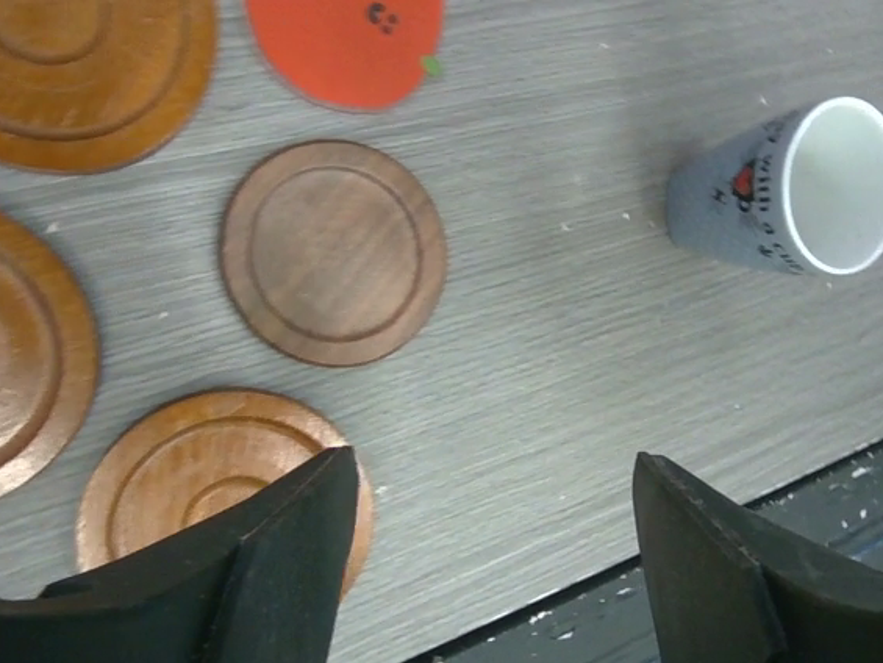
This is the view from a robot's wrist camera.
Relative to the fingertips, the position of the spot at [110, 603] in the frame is lower.
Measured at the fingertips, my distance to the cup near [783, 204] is 7 inches.
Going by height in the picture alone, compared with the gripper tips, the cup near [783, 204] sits higher.
